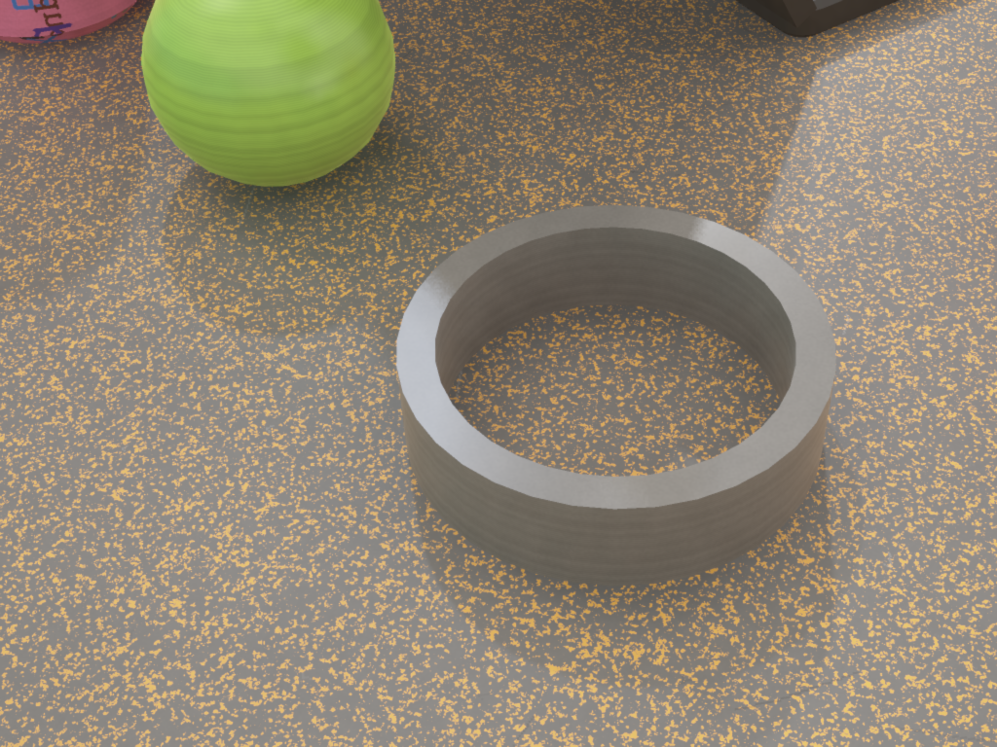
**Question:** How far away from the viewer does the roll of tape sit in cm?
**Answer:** 28.3 centimetres

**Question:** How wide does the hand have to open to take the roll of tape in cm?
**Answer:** 8.7 centimetres

